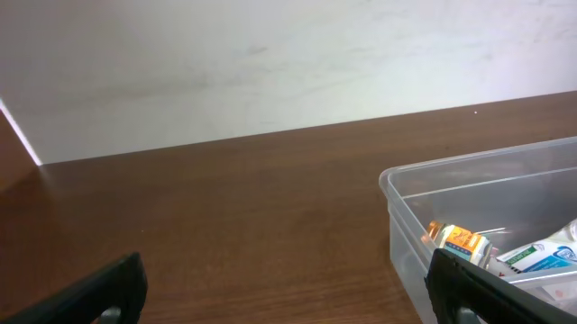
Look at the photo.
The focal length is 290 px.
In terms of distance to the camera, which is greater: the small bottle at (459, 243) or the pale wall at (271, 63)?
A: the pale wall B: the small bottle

A

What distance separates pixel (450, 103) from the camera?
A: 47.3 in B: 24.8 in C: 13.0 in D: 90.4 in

B

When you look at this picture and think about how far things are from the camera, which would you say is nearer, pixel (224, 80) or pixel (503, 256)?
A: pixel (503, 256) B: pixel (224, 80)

A

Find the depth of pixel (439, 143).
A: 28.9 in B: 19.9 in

B

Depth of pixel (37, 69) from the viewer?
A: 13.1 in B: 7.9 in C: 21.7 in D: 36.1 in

C

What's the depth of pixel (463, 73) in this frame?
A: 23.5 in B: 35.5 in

A

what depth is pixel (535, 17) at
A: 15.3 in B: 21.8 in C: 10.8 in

B

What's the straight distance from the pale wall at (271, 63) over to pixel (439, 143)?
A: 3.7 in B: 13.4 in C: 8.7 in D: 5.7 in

B

